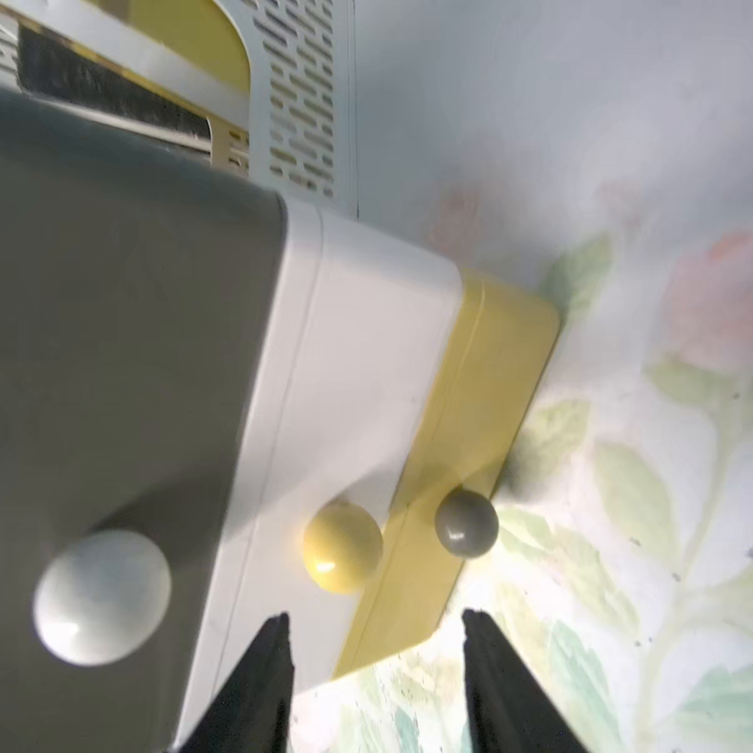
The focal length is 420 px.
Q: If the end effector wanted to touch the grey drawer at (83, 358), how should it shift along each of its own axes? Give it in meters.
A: left by 0.065, then up by 0.051, then forward by 0.025
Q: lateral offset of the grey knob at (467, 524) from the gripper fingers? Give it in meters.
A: right by 0.044
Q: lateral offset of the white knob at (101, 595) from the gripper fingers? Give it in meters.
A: left by 0.063
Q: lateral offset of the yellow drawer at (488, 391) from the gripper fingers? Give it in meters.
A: right by 0.052
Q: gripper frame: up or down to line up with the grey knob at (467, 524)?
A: down
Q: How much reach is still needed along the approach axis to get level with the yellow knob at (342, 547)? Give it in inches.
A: 1.8
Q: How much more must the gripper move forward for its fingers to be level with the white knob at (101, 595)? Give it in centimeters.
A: 0.6
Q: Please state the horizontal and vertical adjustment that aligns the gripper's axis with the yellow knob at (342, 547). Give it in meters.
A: left by 0.009, then down by 0.022
